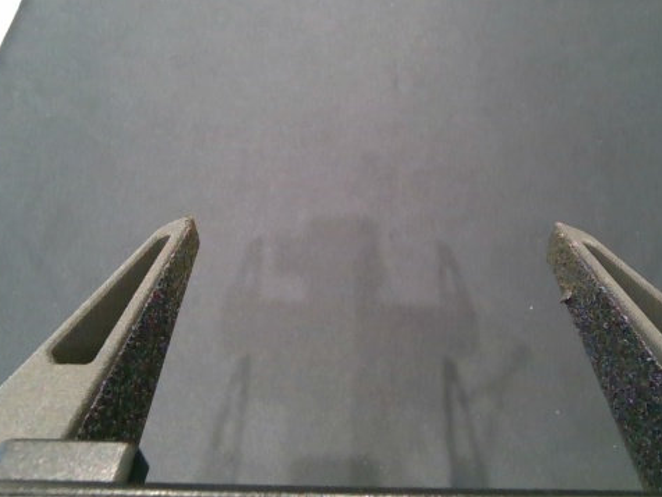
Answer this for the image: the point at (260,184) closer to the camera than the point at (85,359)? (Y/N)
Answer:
N.
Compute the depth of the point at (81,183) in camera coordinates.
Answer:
10.9 inches.
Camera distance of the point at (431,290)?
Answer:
9.9 inches.
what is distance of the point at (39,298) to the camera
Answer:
9.8 inches.
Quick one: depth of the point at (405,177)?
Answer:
11.0 inches.
